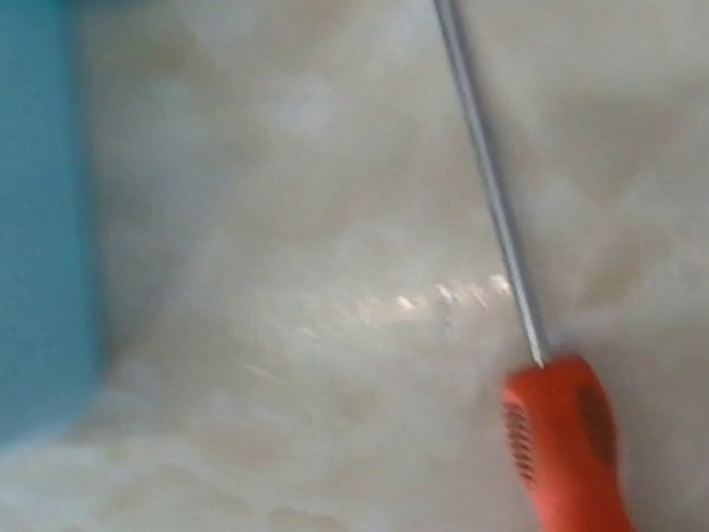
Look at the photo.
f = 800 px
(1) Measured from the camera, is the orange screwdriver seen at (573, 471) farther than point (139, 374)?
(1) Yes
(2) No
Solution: 2
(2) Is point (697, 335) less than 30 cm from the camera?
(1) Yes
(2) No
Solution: 1
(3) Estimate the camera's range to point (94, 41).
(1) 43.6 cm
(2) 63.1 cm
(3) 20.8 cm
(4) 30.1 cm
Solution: 3
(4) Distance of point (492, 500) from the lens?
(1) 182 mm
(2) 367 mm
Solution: 1
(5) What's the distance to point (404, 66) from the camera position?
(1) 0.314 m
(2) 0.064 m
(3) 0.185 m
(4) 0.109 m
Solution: 3
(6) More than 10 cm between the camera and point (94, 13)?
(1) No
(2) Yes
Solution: 2
